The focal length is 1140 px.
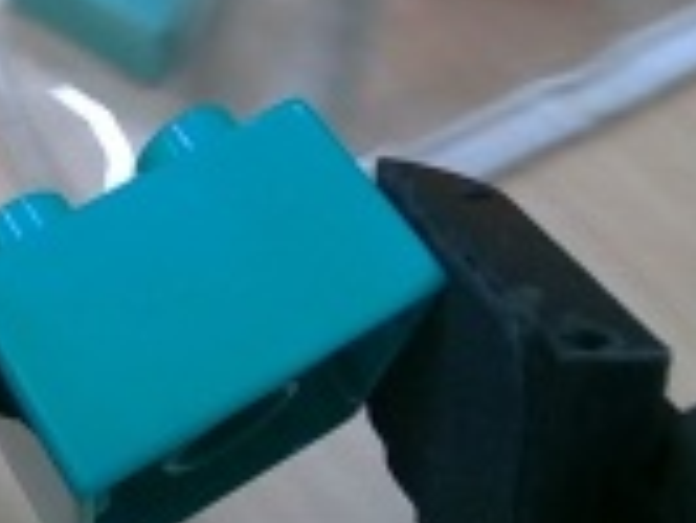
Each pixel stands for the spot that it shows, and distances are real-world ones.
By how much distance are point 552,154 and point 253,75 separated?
5.1 centimetres

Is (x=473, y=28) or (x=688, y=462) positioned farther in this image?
(x=473, y=28)

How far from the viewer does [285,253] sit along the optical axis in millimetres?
83

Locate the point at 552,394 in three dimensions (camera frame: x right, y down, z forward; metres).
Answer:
(0.012, 0.008, 0.075)

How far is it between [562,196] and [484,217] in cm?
11.0

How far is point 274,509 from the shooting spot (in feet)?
0.52

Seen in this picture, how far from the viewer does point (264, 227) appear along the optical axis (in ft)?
0.28

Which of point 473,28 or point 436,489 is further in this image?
point 473,28

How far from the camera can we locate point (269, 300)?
0.08 metres

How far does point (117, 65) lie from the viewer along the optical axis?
0.606 ft

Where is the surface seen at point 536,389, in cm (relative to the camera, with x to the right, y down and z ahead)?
(1.1, 0.8, 7.6)

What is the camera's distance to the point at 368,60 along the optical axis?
20.2cm

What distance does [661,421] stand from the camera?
0.08m

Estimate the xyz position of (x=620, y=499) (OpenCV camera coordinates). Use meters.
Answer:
(0.016, 0.015, 0.079)

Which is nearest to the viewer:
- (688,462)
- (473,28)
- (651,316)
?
(688,462)

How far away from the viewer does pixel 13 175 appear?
172 mm

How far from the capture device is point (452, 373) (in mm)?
86

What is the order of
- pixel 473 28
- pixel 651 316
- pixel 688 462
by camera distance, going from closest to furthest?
pixel 688 462, pixel 651 316, pixel 473 28

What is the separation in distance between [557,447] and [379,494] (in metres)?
0.09

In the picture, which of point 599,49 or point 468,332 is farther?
point 599,49

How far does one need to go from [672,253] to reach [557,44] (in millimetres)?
44

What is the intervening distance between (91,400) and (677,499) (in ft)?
0.12
